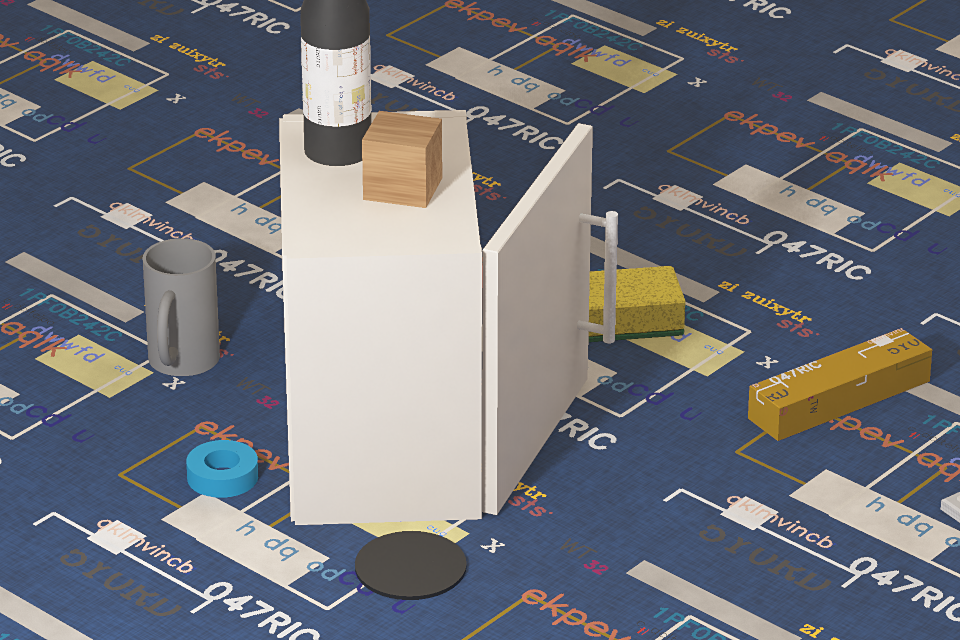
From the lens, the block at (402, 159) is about 3.08 m away.
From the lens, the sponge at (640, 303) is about 3.42 m away.
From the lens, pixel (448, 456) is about 3.15 m away.
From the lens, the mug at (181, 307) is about 3.34 m away.
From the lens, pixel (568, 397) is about 3.32 m away.
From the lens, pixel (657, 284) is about 3.45 m away.
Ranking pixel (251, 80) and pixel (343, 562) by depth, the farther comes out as pixel (251, 80).
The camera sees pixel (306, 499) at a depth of 3.16 m.
